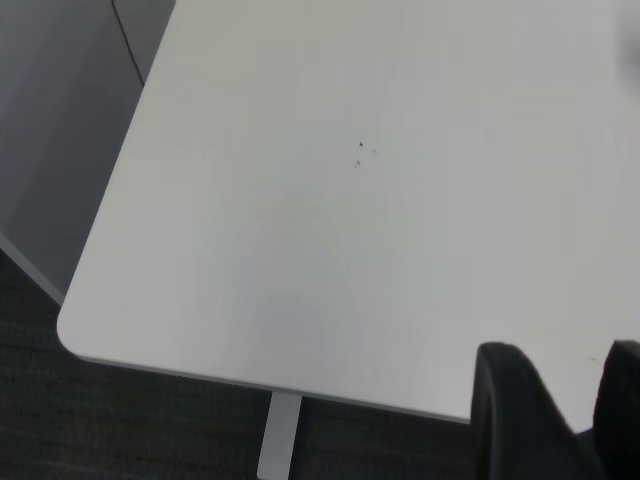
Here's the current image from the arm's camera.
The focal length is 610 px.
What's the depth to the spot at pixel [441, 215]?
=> About 54cm.
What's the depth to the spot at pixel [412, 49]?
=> About 63cm.
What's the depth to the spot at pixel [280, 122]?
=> About 59cm.
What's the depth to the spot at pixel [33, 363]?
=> About 122cm.
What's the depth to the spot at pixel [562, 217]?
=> About 54cm.
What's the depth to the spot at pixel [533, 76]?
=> About 61cm.
